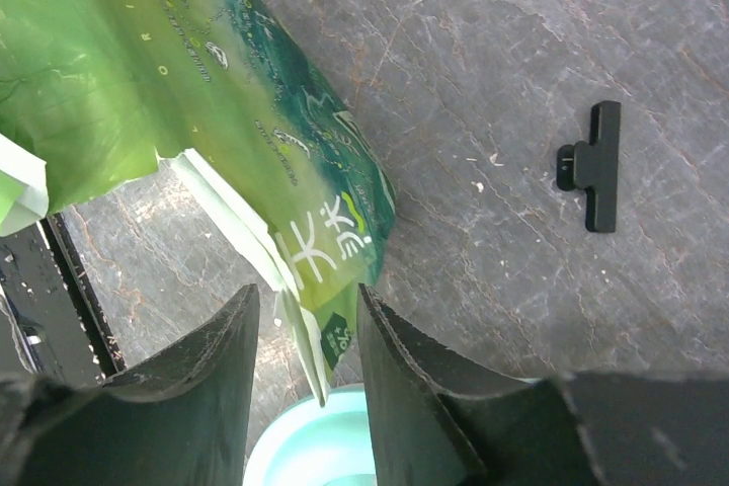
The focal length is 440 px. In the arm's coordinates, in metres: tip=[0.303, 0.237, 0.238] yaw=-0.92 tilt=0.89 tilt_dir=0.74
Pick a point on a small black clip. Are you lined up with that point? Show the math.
Small black clip: at (587, 161)
Where the gripper would land if lowered straight down: (319, 284)
Gap right in the image ~ 0.189 m
Gap up in the image ~ 0.078 m
Image right, in the arm's axes = (cos(yaw), sin(yaw)) = (cos(-0.92), sin(-0.92)) = (0.606, -0.796)
Image up, in the arm's axes = (-sin(yaw), cos(yaw)) = (0.796, 0.606)
Move = gap right * image right + gap up * image up = 0.189 * (0.606, -0.796) + 0.078 * (0.796, 0.606) = (0.177, -0.103) m
Goal = tip + move = (0.303, 0.237) + (0.177, -0.103) = (0.480, 0.134) m
Length of the move = sqrt(0.177**2 + (-0.103)**2) = 0.205 m
Lined up (within 0.02 m)? 0.205 >= 0.02, so no
